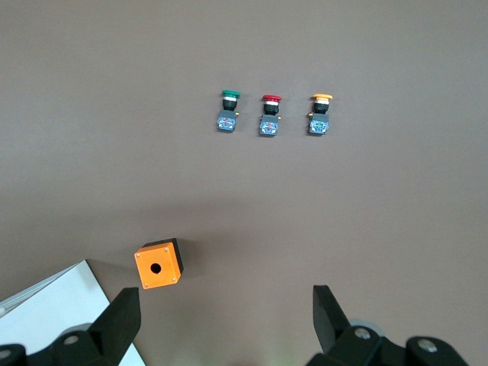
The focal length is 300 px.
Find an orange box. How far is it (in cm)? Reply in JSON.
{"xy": [158, 259], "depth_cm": 59.0}
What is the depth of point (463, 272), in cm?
65.1
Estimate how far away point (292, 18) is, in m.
0.588
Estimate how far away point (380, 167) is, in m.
0.624
